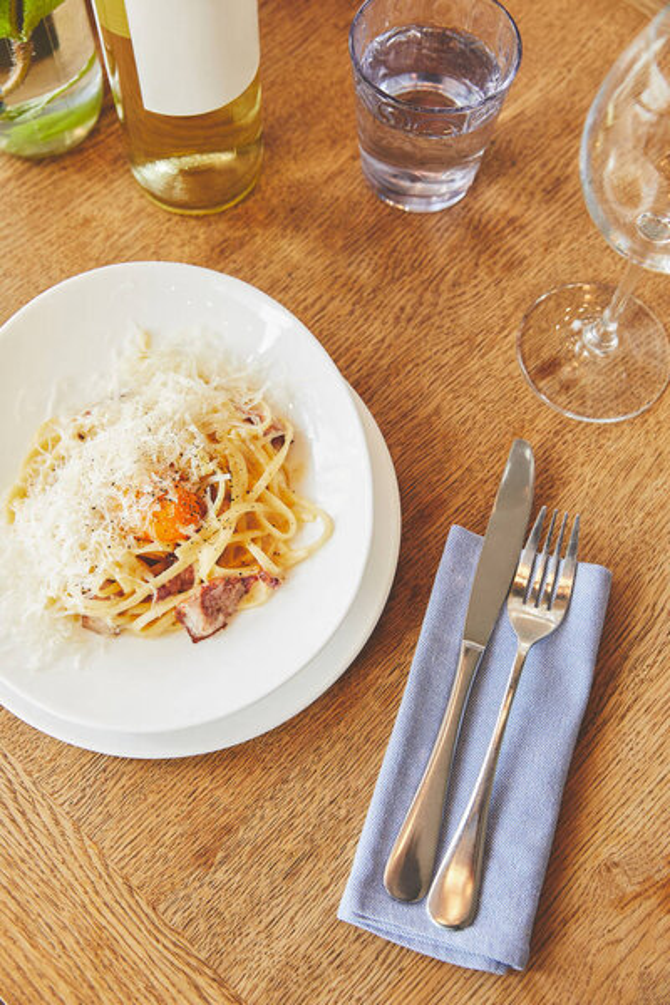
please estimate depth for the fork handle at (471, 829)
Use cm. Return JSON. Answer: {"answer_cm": 65.8}
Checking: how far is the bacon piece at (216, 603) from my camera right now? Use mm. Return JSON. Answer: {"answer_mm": 689}
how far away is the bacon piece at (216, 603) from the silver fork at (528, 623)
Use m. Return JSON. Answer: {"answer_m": 0.151}
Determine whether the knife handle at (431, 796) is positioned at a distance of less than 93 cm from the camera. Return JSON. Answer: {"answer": true}
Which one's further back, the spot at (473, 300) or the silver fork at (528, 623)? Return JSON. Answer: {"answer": "spot at (473, 300)"}
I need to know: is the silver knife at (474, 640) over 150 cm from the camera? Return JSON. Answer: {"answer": false}
